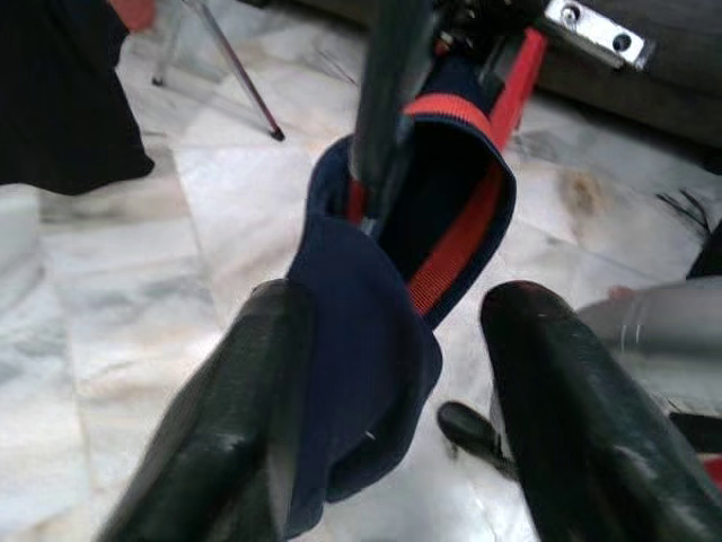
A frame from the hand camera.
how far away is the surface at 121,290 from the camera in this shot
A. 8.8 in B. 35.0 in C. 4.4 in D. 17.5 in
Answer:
B
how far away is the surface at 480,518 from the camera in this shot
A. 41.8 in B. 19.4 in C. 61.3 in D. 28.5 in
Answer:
D
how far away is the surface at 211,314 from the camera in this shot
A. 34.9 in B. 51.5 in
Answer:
A
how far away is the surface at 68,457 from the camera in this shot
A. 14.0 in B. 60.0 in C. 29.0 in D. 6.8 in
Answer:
C
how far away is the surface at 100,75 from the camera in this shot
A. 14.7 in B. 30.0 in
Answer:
B
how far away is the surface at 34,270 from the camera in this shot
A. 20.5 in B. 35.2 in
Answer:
B
